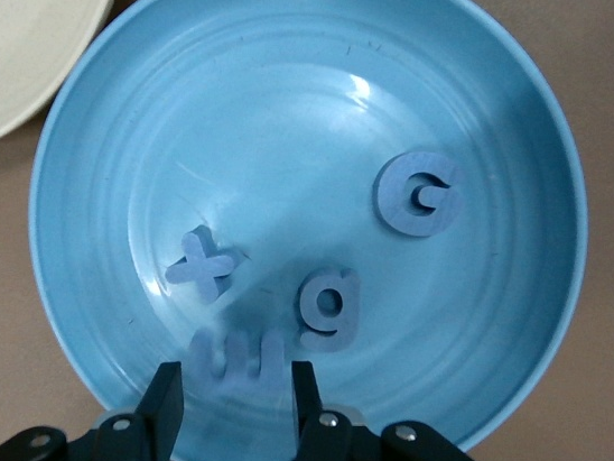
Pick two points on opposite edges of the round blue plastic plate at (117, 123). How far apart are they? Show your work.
Actual size: about 19.9 cm
Edge pixels: (35, 273), (576, 153)
Size in pixels = sqrt((576 - 35)^2 + (273 - 153)^2) = 554 px
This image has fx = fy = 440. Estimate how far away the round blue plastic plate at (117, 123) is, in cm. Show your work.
Distance from the camera = focal length * actual size / size in pixels = 440 * 19.9 / 554 = 15.8 cm
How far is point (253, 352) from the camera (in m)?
0.187
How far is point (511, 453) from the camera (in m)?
0.184
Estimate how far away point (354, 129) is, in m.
0.168
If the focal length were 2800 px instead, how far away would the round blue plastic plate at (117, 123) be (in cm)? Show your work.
Distance from the camera = focal length * actual size / size in pixels = 2800 * 19.9 / 554 = 100.6 cm
